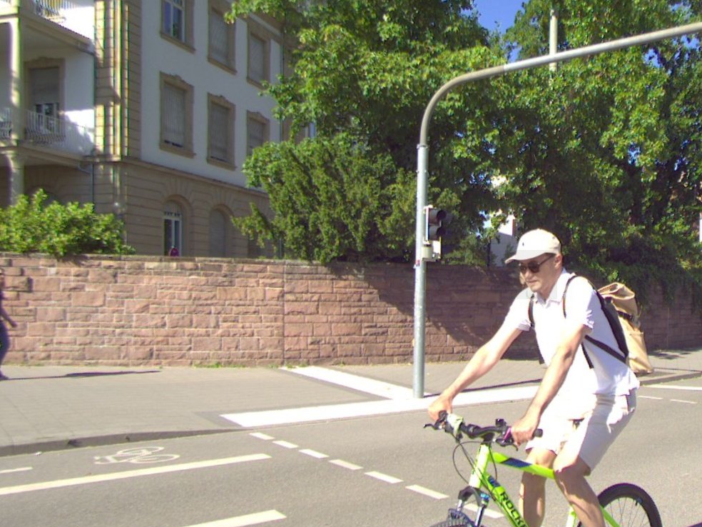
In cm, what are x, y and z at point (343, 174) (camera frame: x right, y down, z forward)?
(-12, -197, 1680)

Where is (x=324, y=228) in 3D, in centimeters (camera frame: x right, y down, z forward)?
(-52, -70, 1548)

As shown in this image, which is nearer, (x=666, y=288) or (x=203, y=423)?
(x=203, y=423)

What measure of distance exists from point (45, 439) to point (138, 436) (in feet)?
3.11

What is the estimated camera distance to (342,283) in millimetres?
16581

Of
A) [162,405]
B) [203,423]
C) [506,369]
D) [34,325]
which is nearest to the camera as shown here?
[506,369]

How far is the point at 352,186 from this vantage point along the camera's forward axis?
659 inches

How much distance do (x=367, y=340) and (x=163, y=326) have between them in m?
4.39

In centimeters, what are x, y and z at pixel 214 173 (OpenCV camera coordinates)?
(-593, -381, 3355)

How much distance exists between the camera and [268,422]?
9651 millimetres

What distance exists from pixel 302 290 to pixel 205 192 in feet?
57.2

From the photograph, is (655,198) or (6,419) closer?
(6,419)

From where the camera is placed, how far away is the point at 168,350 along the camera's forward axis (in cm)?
1592

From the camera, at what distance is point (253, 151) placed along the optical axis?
18.1 m

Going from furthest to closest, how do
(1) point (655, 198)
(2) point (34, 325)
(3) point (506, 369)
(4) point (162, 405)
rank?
(1) point (655, 198), (2) point (34, 325), (4) point (162, 405), (3) point (506, 369)

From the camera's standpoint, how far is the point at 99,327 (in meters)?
15.8

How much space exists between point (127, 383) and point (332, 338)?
4912 millimetres

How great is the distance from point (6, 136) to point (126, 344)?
14050 millimetres

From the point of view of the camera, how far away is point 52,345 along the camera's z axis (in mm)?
15789

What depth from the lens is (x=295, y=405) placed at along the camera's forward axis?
11.0 meters

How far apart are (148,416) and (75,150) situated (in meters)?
21.6

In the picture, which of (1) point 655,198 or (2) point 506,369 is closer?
(2) point 506,369

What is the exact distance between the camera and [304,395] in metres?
11.9
